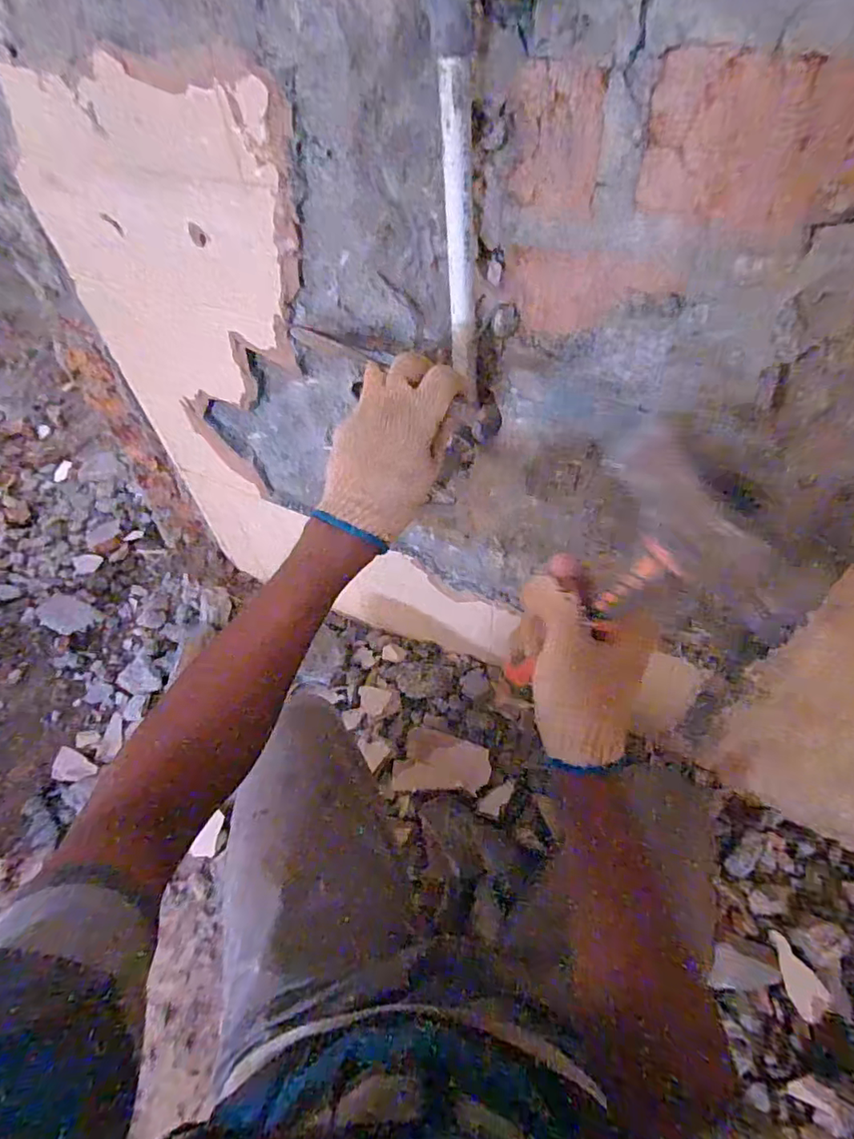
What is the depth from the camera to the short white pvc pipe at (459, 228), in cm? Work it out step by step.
Opposite edges: (459, 57), (468, 397)
Real size parallel to the image plane ≈ 28.7 cm
Size in pixels = sqrt((468 - 459)^2 + (397 - 57)^2) = 340 px
Focal length ≈ 560 px
Depth = focal length * real size / size in pixels = 560 * 28.7 / 340 = 47.3 cm
